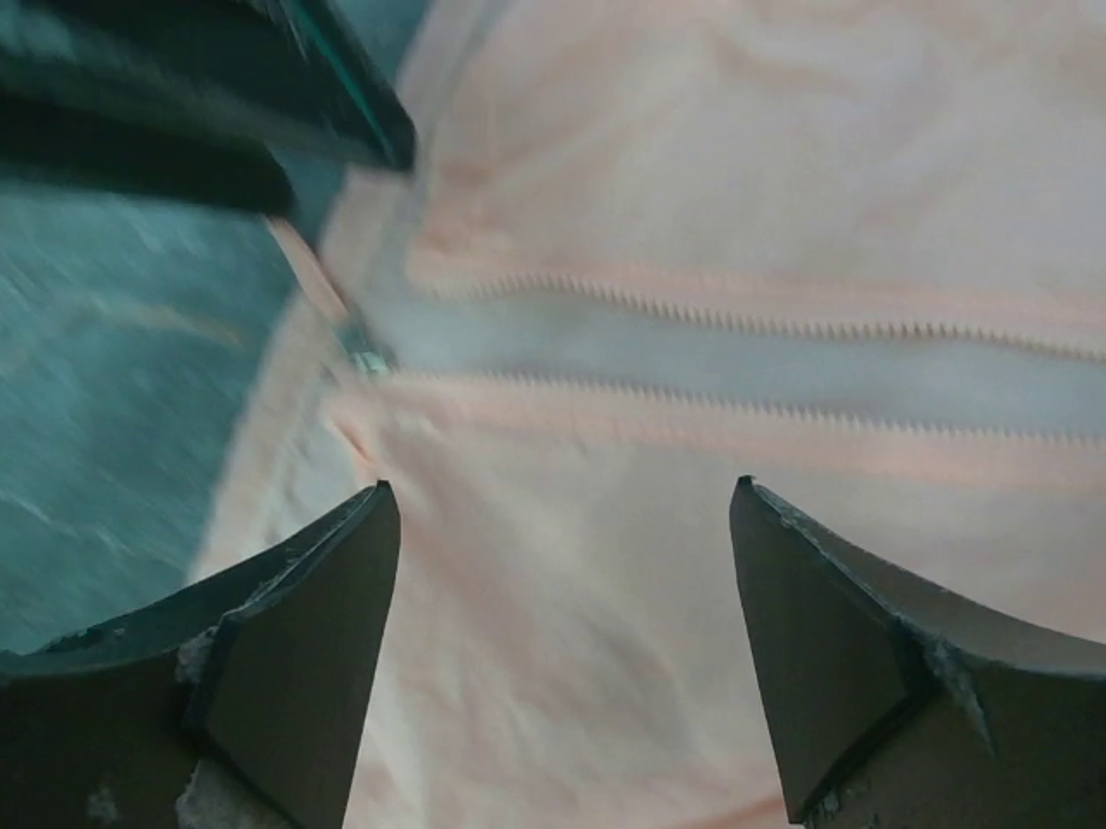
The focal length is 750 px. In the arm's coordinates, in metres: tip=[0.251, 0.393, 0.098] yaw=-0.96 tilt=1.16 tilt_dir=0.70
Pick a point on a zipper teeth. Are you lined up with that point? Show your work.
Zipper teeth: pixel (527, 280)
Spot straight below the gripper: (619, 541)
Offset right in the picture ≈ -0.030 m
Offset up in the picture ≈ 0.088 m
Picture right, in the arm's axes = (cos(yaw), sin(yaw)) = (cos(-0.96), sin(-0.96)) = (0.574, -0.819)
Picture up, in the arm's axes = (-sin(yaw), cos(yaw)) = (0.819, 0.574)
Move = offset right * picture right + offset up * picture up = -0.030 * (0.574, -0.819) + 0.088 * (0.819, 0.574) = (0.055, 0.075) m
Goal = tip + move = (0.251, 0.393) + (0.055, 0.075) = (0.306, 0.468) m
Distance to move = sqrt(0.055^2 + 0.075^2) = 0.093 m
Lined up (within 0.02 m)? 0.093 >= 0.02, so no
